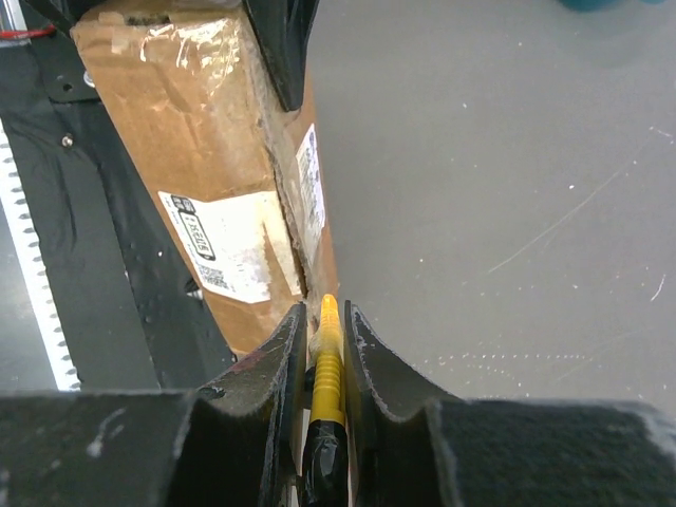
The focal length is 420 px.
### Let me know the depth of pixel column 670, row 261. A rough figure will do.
Approximately 52 cm.

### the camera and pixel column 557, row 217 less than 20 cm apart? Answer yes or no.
No.

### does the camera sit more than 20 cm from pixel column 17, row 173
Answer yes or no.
Yes.

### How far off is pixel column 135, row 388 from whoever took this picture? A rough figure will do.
Close to 32 cm.

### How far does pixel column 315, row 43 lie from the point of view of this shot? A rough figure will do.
Roughly 38 cm.

